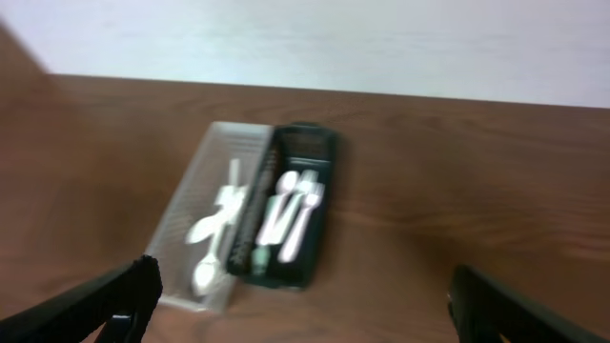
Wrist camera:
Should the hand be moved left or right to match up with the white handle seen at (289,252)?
Going by the photo, left.

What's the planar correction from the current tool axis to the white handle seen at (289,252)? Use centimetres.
It's 2.4 cm left and 27.2 cm down.

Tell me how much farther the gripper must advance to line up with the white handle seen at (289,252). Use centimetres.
Still 34.7 cm.

